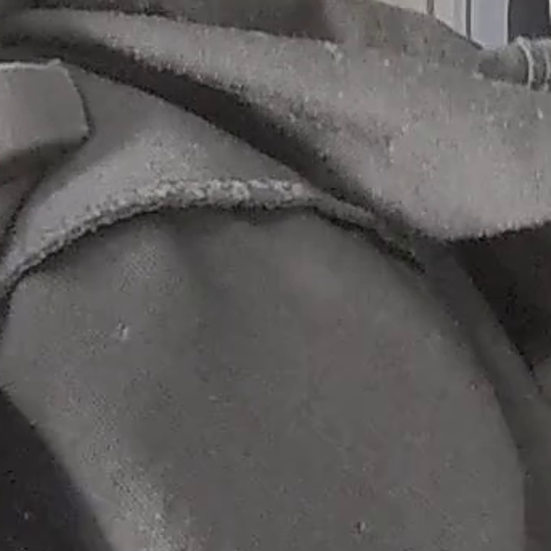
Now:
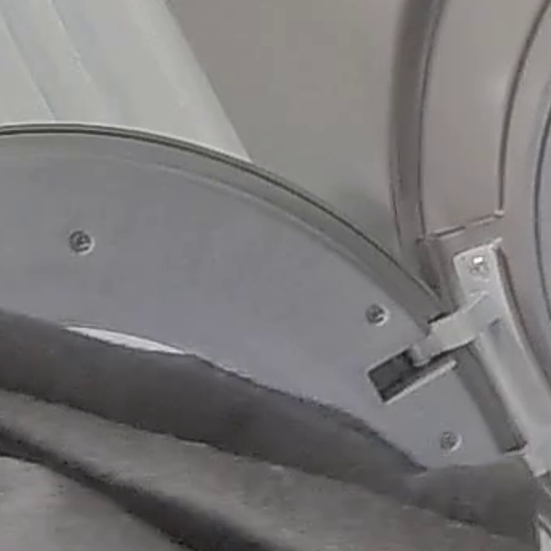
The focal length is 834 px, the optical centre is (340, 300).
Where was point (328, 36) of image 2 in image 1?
out of view
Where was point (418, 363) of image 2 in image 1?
hidden
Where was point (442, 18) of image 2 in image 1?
out of view
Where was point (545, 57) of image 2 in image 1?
out of view
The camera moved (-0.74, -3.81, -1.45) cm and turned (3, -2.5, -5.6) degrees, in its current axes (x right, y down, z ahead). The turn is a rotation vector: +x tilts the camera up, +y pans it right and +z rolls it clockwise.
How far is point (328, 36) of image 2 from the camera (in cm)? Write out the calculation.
Match in image 1: out of view, so can't triangulate
Estimated depth: about 37.5 cm
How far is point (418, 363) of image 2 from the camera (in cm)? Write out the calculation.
Match in image 1: hidden, so can't triangulate
Estimated depth: about 37.0 cm
